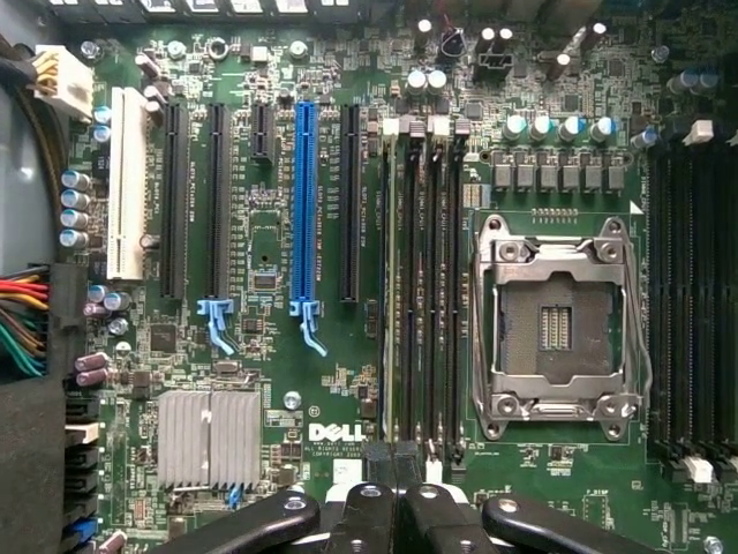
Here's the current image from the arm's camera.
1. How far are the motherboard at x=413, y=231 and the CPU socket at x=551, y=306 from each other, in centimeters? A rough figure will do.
7 centimeters.
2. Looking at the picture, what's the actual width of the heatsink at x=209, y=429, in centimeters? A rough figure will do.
4 centimeters.
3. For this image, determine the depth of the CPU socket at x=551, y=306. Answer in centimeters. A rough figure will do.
21 centimeters.
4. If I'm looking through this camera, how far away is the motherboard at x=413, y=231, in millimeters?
211 millimeters.
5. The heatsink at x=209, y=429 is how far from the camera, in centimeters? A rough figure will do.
20 centimeters.
